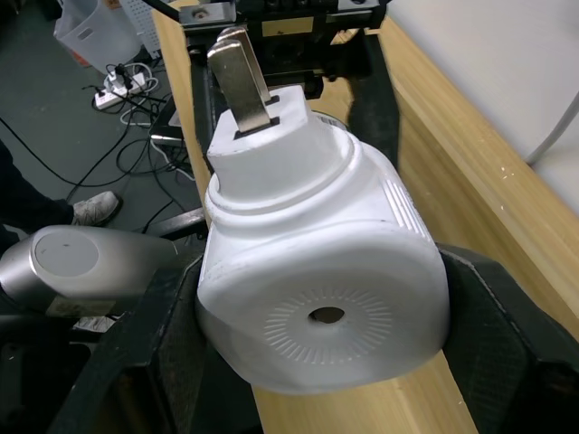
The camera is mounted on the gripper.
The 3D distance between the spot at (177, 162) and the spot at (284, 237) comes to 1191mm.
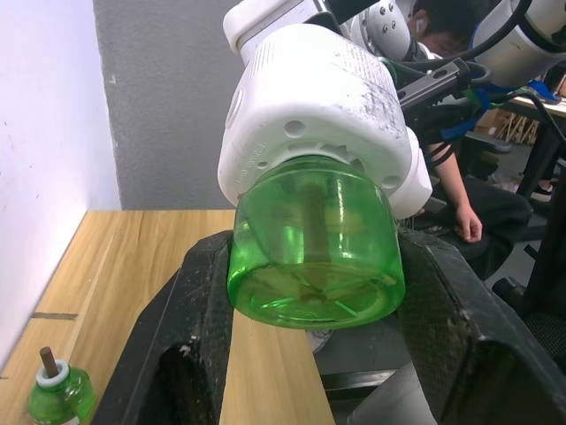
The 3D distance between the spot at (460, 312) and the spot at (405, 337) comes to 24mm.
